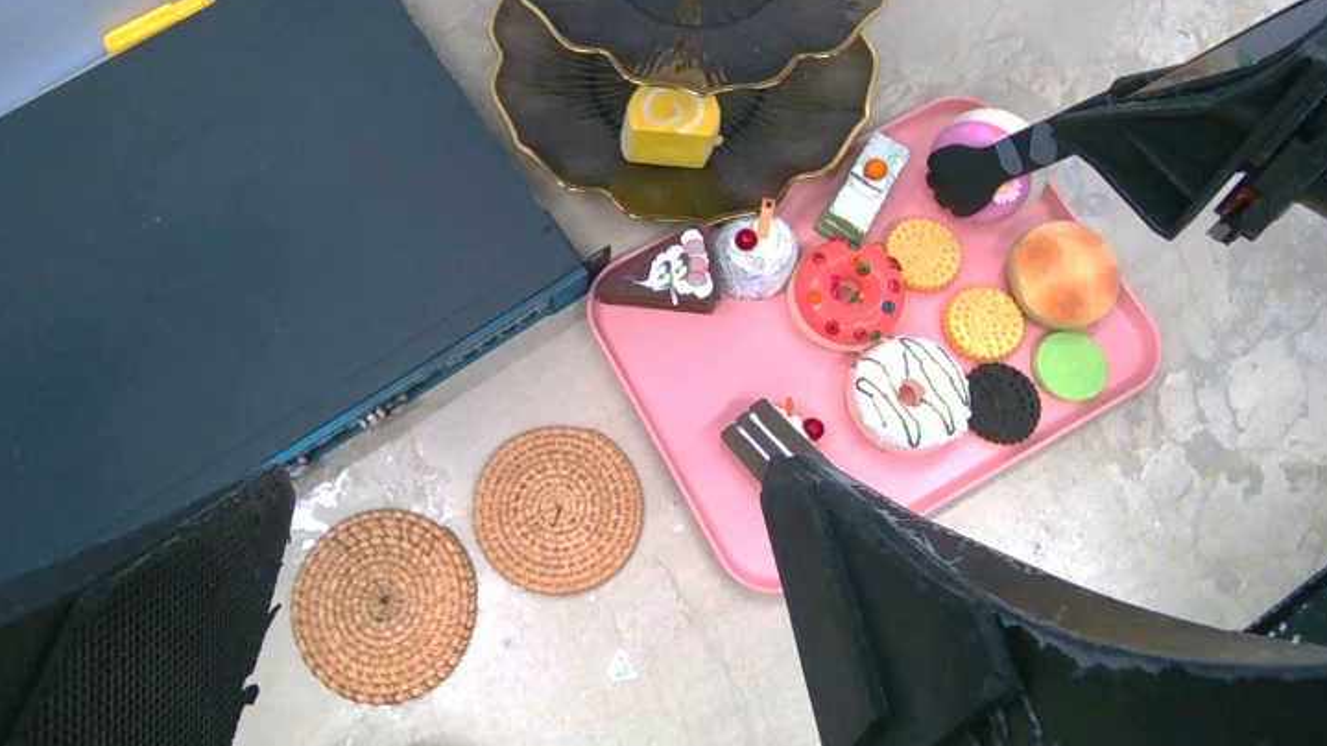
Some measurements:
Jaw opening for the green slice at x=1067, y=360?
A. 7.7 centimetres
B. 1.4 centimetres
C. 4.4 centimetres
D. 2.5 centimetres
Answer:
C.
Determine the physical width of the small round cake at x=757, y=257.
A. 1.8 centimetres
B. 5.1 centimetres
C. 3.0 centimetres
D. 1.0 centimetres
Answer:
B.
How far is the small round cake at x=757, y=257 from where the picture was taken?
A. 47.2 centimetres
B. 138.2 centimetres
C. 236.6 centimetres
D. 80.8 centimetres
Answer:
A.
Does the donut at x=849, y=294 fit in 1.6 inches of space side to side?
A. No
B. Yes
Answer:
A.
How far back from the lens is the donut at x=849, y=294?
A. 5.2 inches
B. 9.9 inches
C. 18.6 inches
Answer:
C.
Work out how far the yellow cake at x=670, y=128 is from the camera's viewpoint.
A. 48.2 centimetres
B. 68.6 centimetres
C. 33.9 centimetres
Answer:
A.
